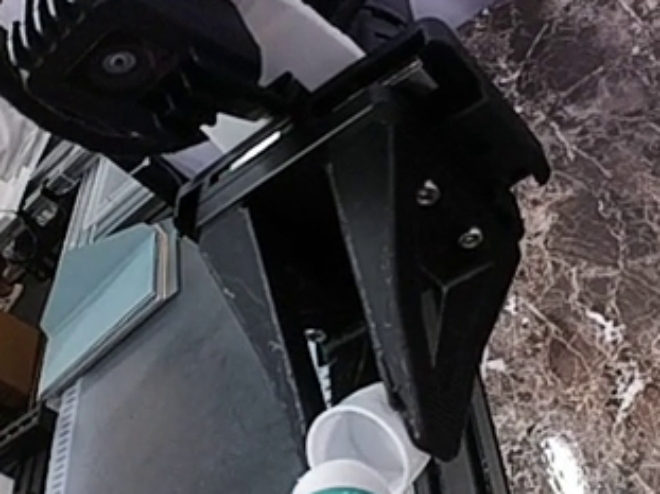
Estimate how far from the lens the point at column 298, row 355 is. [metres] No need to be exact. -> 0.18 metres
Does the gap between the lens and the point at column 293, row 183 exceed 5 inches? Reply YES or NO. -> YES
